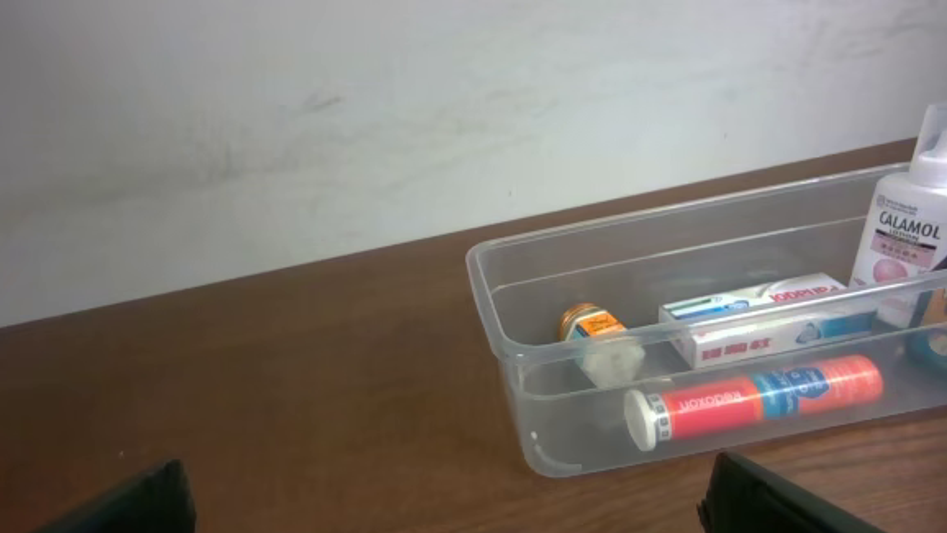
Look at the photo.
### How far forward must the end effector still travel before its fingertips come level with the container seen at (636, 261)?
~0.272m.

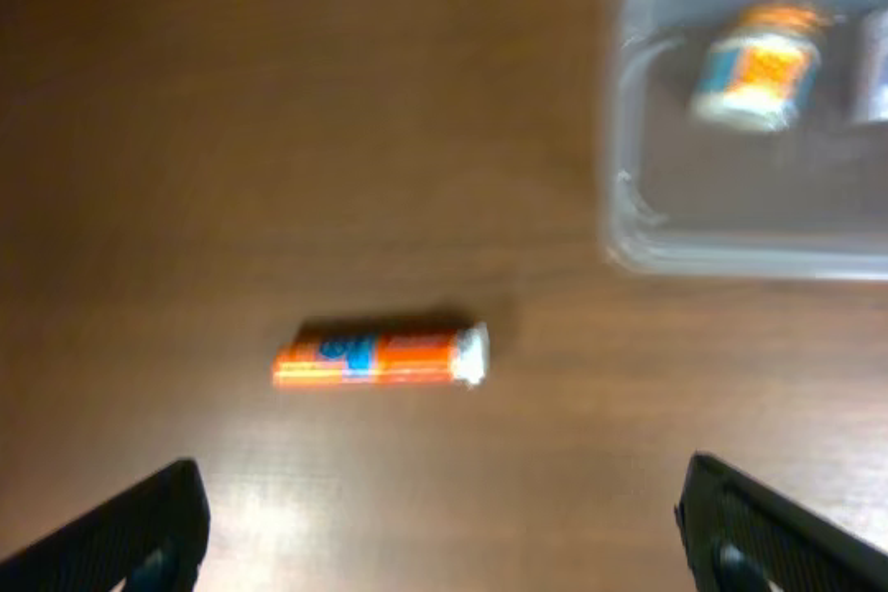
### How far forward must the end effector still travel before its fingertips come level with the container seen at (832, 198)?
~0.218m.

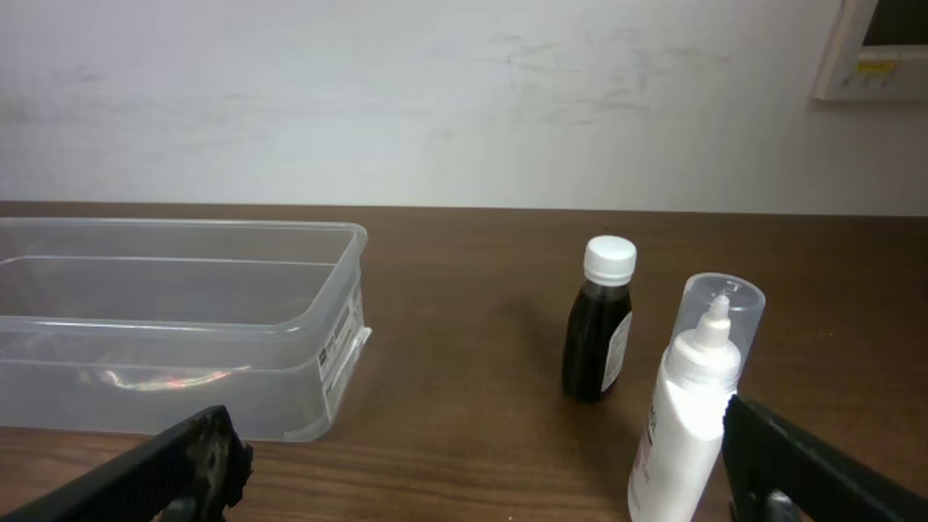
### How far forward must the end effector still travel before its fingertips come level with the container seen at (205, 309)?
~0.281m.

